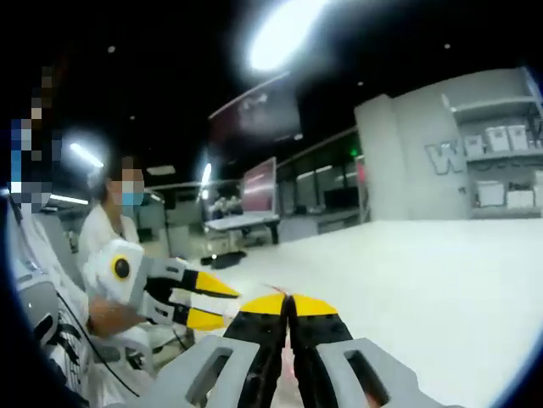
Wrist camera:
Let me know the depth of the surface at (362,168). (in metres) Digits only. 2.681
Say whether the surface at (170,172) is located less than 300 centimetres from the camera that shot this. No
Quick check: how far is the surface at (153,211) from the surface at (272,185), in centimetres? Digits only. 391.9
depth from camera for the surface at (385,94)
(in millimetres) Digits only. 2107
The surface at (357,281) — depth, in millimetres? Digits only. 331
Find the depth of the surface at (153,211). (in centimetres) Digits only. 337.0
